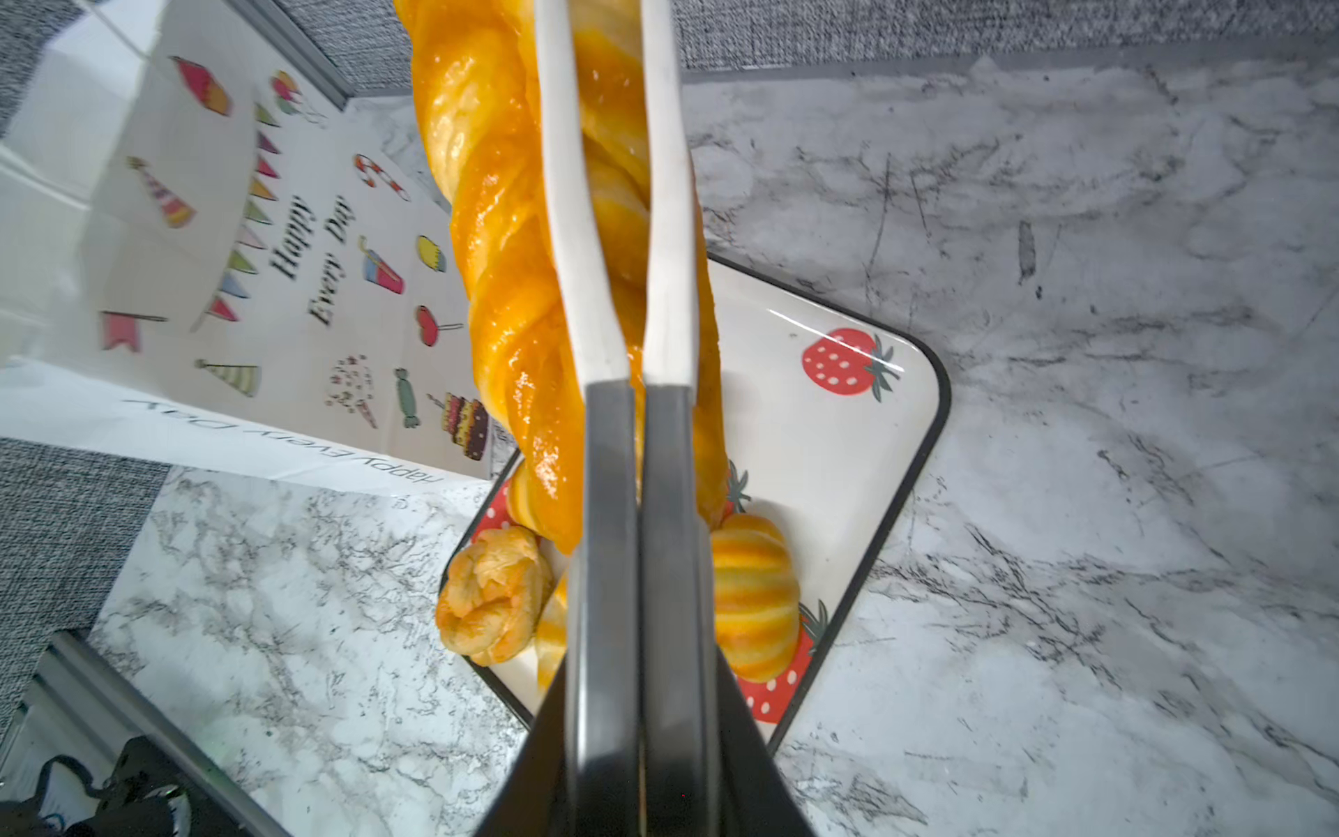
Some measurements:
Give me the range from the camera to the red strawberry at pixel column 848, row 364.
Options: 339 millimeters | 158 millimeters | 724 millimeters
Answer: 339 millimeters
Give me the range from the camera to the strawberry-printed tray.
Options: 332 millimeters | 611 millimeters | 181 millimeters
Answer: 332 millimeters
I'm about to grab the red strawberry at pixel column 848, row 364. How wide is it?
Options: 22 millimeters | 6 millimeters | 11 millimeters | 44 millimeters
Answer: 44 millimeters
